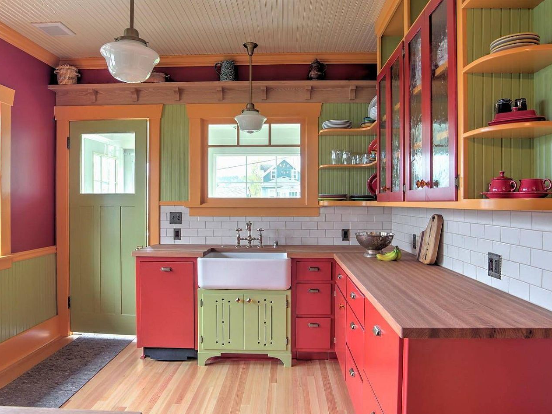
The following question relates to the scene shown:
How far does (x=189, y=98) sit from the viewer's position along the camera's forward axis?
3.30m

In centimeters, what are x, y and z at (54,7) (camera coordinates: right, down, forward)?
(-155, -139, 245)

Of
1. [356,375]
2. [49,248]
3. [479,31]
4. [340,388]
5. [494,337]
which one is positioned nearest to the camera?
[494,337]

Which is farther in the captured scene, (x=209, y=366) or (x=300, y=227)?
(x=300, y=227)

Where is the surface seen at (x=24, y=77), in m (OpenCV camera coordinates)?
(-2.13, -1.09, 2.97)

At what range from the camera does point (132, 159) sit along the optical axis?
3.35 metres

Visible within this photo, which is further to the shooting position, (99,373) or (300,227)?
(300,227)

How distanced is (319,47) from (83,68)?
2.24m

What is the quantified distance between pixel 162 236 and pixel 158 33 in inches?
69.1

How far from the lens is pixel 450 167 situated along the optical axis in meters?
1.57

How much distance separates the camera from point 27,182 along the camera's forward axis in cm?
300

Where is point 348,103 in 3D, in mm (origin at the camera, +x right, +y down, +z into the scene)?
(669, -952, 3286)

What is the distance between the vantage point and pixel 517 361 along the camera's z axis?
1174 millimetres

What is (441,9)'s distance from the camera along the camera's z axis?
1.66m

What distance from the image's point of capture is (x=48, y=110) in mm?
3264

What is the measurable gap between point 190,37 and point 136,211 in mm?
1617

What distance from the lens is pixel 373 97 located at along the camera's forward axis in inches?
128

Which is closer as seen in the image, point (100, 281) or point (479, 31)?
point (479, 31)

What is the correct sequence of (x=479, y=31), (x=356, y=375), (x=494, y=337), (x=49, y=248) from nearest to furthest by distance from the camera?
(x=494, y=337) < (x=479, y=31) < (x=356, y=375) < (x=49, y=248)

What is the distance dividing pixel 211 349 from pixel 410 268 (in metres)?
1.63

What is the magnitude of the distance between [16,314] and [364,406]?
9.06ft

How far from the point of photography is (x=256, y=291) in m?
2.75

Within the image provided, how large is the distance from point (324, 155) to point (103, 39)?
214cm
